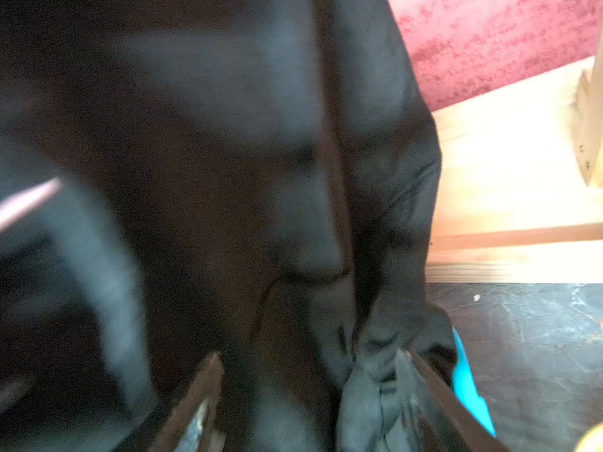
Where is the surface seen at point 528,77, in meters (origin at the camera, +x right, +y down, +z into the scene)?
(0.312, -0.191, 0.339)

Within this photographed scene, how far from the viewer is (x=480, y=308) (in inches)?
10.93

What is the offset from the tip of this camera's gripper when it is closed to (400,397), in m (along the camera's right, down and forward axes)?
(0.033, 0.007, -0.006)

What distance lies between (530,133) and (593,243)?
0.614 feet

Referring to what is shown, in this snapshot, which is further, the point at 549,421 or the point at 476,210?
the point at 476,210

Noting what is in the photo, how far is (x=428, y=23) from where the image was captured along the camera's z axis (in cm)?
32.4

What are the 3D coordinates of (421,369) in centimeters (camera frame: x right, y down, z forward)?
(3.8, 4.2, 8.0)

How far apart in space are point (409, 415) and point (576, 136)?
39.7 cm

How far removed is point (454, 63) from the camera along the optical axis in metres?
0.35

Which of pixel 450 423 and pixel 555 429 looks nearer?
pixel 450 423

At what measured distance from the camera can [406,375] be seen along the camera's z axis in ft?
0.28

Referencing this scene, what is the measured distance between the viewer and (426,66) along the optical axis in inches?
14.46

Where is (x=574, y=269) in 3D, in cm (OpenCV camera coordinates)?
(24.7, 3.7, 22.6)

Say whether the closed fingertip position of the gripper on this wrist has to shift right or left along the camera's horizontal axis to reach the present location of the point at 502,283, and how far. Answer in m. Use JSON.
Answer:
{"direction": "right", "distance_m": 0.219}

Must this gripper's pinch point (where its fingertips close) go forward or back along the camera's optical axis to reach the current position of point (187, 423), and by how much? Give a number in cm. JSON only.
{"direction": "back", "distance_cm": 2.5}

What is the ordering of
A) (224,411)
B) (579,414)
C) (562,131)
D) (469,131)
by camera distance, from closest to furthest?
1. (224,411)
2. (579,414)
3. (562,131)
4. (469,131)

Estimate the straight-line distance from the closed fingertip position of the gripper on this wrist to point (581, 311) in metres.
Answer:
0.29

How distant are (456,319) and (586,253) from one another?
12.6 cm

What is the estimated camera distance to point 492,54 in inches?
13.01

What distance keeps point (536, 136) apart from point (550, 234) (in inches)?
5.43

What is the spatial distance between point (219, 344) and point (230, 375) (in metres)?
0.02

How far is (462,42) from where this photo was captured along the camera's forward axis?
1.082 feet

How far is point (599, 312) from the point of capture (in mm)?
225

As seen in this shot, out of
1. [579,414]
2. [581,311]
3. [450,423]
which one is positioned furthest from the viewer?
[581,311]

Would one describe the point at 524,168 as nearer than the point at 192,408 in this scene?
No

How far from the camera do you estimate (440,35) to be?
33.1 centimetres

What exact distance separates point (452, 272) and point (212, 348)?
0.26m
